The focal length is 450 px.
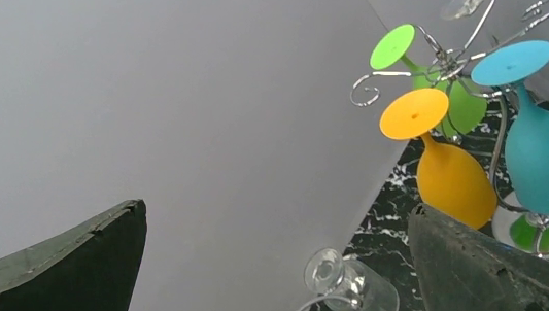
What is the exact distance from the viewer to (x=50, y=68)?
622mm

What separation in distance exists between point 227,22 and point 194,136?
0.21 meters

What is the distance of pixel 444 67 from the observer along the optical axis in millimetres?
518

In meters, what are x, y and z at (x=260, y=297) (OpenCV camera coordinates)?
(-0.026, 0.256, 0.805)

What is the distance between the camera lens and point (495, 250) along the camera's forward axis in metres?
0.10

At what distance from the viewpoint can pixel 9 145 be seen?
0.59 metres

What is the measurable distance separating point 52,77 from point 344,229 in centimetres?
60.1

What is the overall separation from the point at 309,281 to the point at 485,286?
43.9cm

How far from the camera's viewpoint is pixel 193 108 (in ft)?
2.42

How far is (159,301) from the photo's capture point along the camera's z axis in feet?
2.31

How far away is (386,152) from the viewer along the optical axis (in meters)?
0.98

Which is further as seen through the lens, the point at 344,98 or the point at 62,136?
the point at 344,98

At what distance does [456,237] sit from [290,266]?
75.7cm

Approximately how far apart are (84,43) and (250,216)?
387mm

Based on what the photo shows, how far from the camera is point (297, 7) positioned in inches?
33.40

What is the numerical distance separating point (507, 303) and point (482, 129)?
0.88m

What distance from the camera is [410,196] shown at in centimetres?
88.9

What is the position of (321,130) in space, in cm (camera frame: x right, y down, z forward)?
(9.5, -5.0, 88.6)

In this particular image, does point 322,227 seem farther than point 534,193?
Yes

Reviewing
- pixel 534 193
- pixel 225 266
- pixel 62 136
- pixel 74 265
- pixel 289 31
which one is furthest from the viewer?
pixel 289 31

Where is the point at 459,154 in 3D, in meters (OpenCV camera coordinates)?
(0.212, -0.001, 0.505)

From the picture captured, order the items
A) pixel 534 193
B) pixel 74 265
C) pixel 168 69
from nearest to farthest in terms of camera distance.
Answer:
pixel 74 265, pixel 534 193, pixel 168 69

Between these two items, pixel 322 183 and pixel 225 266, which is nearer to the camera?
pixel 225 266
